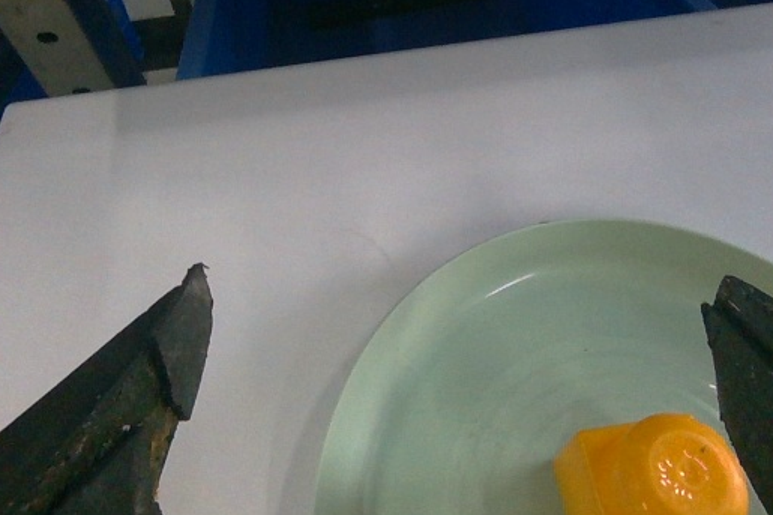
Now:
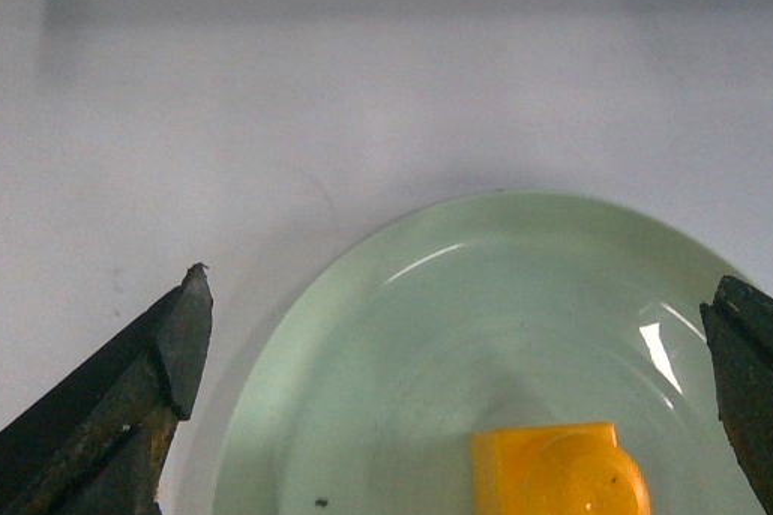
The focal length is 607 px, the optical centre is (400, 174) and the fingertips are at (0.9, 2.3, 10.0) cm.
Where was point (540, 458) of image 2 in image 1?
[627, 443]
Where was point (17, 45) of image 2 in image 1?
[92, 153]
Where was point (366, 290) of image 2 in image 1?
[431, 333]
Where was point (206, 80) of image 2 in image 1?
[258, 164]
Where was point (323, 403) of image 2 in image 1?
[403, 446]
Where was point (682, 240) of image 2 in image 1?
[731, 252]
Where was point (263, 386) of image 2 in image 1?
[343, 434]
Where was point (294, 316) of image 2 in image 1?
[365, 362]
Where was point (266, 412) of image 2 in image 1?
[349, 459]
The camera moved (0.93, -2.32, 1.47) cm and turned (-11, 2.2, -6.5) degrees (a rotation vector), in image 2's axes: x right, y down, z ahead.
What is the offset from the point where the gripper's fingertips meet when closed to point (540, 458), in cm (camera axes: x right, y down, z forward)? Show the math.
In image 1: (627, 443)
Lens distortion: small
Corrected for the turn = (627, 443) rotated by (11, -2.2, 6.5) degrees = (564, 331)
Disparity in y = 331 - 458 = -127 px
Pixels from centre = 331 - 174 = 157 px
Depth = (focal length * move down - pixels from centre * move ahead) / disparity = (607 * (-2.32) - 157 * 1.47) / (-127) = (-1408.24 - 230.79) / (-127) = -1639.03 / (-127) = 12.9 cm
Right of the camera = (x - centre x) * depth / focal length = (540 - 400) * 12.9 / 607 = 3.0 cm
Down from the camera = (y - centre y) * depth / focal length = (458 - 174) * 12.9 / 607 = 6.0 cm
Offset = (right, down, depth) - fingertips = (3.0, 6.0, 12.9) - (0.9, 2.3, 10.0) = (2.1, 3.7, 2.9) cm
Between the fingers? no
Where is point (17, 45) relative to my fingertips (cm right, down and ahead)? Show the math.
In image 1: (92, 153)
Lens distortion: small
Corrected for the turn = (92, 153) rotated by (11, -2.2, 6.5) degrees = (63, -6)
Disparity in y = -6 - 45 = -51 px
Pixels from centre = -6 - 174 = -180 px
Depth = (focal length * move down - pixels from centre * move ahead) / disparity = (607 * (-2.32) - (-180) * 1.47) / (-51) = (-1408.24 - (-264.6)) / (-51) = -1143.64 / (-51) = 22.4 cm
Right of the camera ~ -14.3 cm
Down from the camera ~ -4.8 cm
Offset = (right, down, depth) - fingertips = (-14.3, -4.8, 22.4) - (0.9, 2.3, 10.0) = (-15.2, -7.1, 12.4) cm
Between the fingers? no
